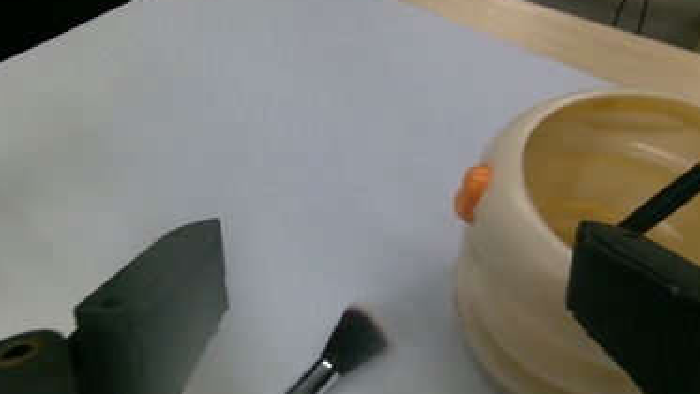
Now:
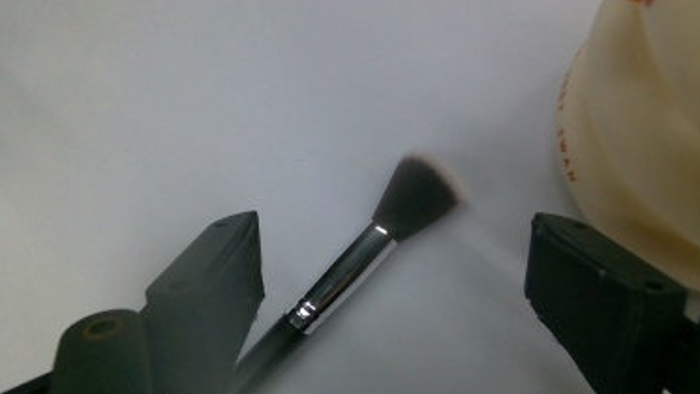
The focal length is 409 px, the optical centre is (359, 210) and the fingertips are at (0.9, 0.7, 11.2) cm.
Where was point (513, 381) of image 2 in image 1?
out of view
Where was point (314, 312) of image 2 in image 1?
out of view
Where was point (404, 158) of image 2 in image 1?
[348, 307]
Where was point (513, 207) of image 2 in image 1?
[429, 353]
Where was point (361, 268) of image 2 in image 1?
out of view
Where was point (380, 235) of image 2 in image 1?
[326, 368]
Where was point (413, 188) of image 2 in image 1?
[354, 329]
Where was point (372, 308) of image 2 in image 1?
out of view
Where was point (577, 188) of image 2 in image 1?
[469, 336]
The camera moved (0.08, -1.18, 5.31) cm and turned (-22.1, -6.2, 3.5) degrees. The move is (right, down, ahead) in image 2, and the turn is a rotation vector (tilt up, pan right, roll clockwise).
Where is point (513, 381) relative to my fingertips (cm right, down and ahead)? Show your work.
Match in image 1: out of view, so can't triangulate
Estimated depth ~ 13.4 cm
Right of the camera = (x - centre x) * depth / focal length = (513 - 359) * 13.4 / 409 = 5.0 cm
Down from the camera = (y - centre y) * depth / focal length = (381 - 210) * 13.4 / 409 = 5.6 cm
From the fingertips = (right, down, depth) - fingertips = (5.0, 5.6, 13.4) - (0.9, 0.7, 11.2) = (4.1, 4.9, 2.2) cm
Would the fingertips close on that exact spot? no
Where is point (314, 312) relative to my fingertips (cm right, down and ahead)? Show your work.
Match in image 1: out of view, so can't triangulate
Estimated depth ~ 14.5 cm
Right of the camera = (x - centre x) * depth / focal length = (314 - 359) * 14.5 / 409 = -1.6 cm
Down from the camera = (y - centre y) * depth / focal length = (312 - 210) * 14.5 / 409 = 3.6 cm
From the fingertips = (right, down, depth) - fingertips = (-1.6, 3.6, 14.5) - (0.9, 0.7, 11.2) = (-2.5, 2.9, 3.3) cm
Would the fingertips close on that exact spot? no
